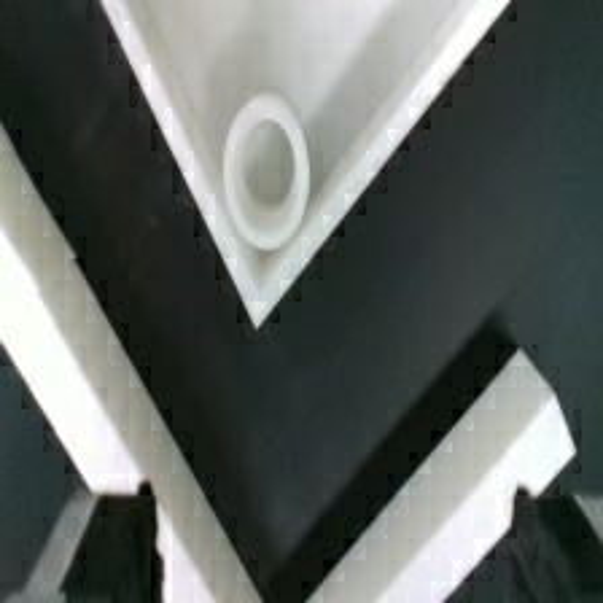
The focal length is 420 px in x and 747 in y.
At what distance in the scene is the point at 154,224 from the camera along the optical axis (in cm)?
19.5

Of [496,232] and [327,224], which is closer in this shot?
[327,224]

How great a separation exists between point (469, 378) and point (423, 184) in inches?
2.43

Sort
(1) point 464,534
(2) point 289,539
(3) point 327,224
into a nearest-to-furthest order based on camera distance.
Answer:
(3) point 327,224 < (1) point 464,534 < (2) point 289,539

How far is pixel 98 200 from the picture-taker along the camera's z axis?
0.633ft

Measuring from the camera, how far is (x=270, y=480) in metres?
0.220

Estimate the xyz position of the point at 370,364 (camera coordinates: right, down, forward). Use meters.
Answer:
(0.032, 0.019, 0.211)

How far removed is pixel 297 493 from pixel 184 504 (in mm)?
57

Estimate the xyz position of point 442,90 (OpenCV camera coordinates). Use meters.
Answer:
(0.061, -0.052, 0.191)

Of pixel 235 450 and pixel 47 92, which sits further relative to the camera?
pixel 235 450

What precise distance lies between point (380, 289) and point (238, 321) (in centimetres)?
6.9

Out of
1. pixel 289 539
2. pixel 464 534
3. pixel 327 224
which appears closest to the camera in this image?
pixel 327 224

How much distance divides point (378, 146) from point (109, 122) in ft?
0.383

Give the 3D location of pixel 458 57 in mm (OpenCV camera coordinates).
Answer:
(59, -52, 164)

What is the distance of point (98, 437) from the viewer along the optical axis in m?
0.187

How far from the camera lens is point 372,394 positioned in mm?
214

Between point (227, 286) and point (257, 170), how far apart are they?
0.034m

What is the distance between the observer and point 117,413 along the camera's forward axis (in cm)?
19.0

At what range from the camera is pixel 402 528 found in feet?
0.682

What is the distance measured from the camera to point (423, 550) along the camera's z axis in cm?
19.7

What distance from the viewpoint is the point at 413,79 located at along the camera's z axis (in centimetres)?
17.5

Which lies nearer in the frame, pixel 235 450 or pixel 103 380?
pixel 103 380

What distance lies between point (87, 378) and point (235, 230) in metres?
0.074
